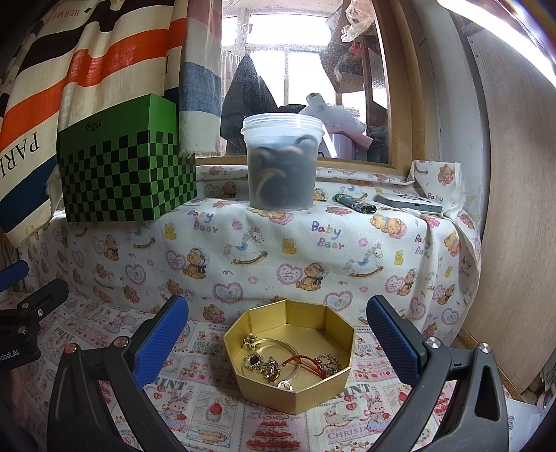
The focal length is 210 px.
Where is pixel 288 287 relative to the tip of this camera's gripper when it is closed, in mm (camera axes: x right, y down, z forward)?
(11, 24, 108)

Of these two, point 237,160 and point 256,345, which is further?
point 237,160

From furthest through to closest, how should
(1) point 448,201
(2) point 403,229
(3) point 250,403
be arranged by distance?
(1) point 448,201
(2) point 403,229
(3) point 250,403

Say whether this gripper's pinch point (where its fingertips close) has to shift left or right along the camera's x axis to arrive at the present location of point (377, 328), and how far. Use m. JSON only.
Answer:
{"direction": "right", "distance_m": 0.046}

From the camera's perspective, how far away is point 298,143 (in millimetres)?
205

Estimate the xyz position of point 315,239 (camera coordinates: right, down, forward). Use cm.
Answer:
(3.7, 0.5, 21.4)

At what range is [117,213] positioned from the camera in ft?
0.616

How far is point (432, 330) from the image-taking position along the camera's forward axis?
265 mm

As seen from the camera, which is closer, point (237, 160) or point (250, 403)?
point (250, 403)

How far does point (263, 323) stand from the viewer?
235mm

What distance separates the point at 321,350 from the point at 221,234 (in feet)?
0.544

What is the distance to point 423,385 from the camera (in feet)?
0.133

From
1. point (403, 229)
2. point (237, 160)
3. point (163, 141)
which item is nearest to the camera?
point (163, 141)

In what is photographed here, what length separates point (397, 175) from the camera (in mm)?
350

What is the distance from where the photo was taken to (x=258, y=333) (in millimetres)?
235

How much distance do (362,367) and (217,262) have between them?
0.645 ft

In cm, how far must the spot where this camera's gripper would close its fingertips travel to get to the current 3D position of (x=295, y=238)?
9.3

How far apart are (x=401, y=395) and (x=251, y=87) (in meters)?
0.774

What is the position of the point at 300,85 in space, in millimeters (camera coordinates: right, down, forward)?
(160, -1072, 1261)

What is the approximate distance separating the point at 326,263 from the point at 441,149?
0.319 metres

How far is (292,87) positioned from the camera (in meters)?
1.269

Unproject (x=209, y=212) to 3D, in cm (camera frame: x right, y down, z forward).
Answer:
(-7.3, -2.4, 21.8)

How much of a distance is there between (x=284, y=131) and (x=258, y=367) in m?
0.240

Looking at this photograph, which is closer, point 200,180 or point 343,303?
point 343,303

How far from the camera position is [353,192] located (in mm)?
308

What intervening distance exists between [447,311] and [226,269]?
34.9cm

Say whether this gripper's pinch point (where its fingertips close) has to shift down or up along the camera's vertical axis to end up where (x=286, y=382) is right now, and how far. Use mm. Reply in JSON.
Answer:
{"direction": "down", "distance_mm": 100}
